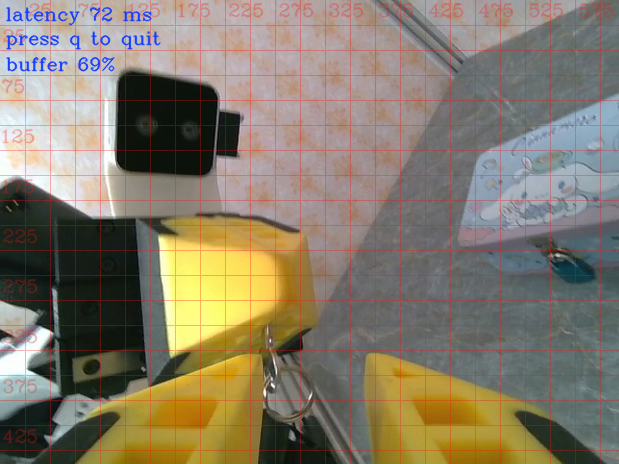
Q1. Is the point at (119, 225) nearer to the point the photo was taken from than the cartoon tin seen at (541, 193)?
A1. Yes.

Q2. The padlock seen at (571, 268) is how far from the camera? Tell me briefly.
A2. 13.3 inches or so.

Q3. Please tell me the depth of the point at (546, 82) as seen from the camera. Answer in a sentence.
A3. The depth is 20.8 inches.

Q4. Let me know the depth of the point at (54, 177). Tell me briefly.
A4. Estimated at 24.8 inches.

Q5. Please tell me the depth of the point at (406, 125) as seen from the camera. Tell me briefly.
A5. Around 32.5 inches.

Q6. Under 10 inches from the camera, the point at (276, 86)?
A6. No.

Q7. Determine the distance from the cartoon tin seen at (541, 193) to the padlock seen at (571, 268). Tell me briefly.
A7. Approximately 2.8 inches.

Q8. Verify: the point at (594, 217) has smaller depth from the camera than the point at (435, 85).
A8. Yes.

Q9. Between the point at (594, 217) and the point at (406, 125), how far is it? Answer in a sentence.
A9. My estimate is 22.9 inches.

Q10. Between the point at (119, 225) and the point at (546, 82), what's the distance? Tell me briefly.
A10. Straight line: 23.4 inches.

